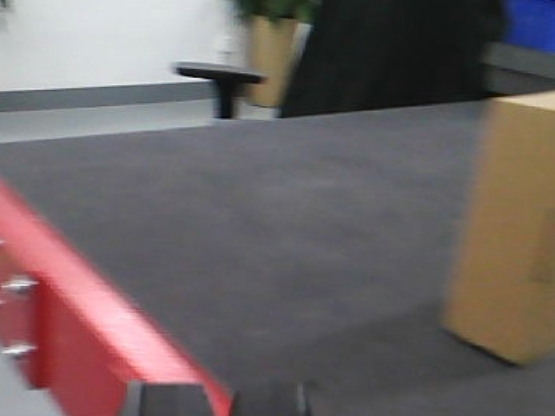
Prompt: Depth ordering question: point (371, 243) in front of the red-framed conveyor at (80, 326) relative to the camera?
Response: No.

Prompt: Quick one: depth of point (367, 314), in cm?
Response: 54.5 centimetres.

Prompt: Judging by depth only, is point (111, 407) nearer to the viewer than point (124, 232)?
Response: Yes.

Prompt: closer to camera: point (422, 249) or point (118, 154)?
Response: Point (422, 249).

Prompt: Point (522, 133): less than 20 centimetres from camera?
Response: No.

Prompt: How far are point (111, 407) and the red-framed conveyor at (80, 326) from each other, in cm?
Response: 6.6 centimetres.

